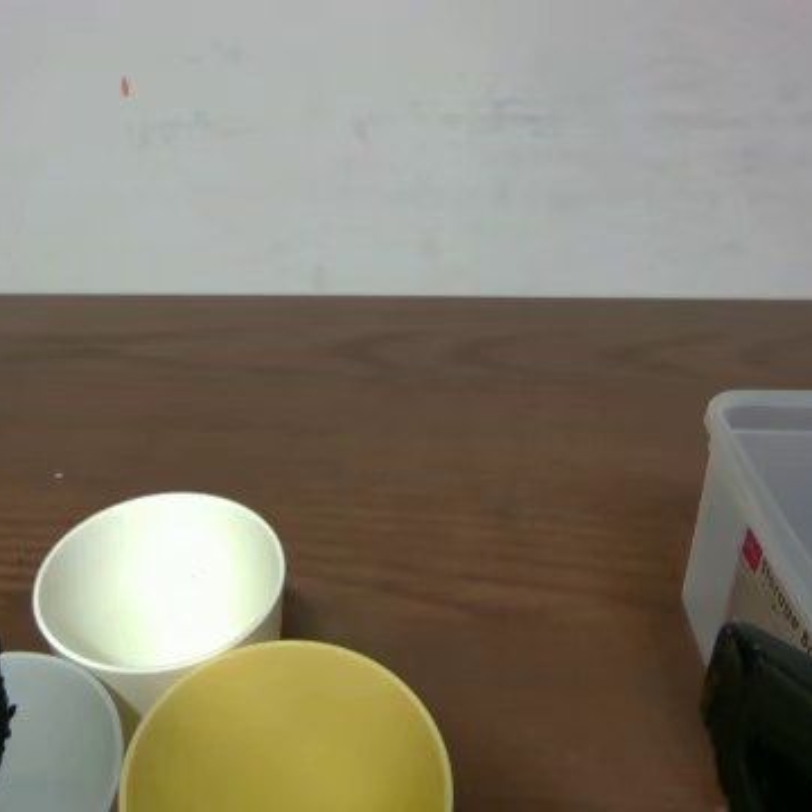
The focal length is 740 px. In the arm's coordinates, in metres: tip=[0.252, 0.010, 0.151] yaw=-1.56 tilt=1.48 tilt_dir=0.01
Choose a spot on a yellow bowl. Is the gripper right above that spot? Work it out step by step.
Yellow bowl: pixel (287, 731)
Spot straight below the gripper: below the picture
Gap right in the picture: about -0.013 m
Gap up in the picture: about 0.064 m
Picture right, in the arm's axes = (cos(yaw), sin(yaw)) = (cos(-1.56), sin(-1.56)) = (0.011, -1.000)
Picture up, in the arm's axes = (-sin(yaw), cos(yaw)) = (1.000, 0.011)
Move = gap right * picture right + gap up * picture up = -0.013 * (0.011, -1.000) + 0.064 * (1.000, 0.011) = (0.064, 0.014) m
Target = tip + move = (0.252, 0.010) + (0.064, 0.014) = (0.316, 0.024) m
Distance to move = sqrt(0.064^2 + 0.014^2) = 0.066 m
Lined up (within 0.02 m)? 0.066 >= 0.02, so no
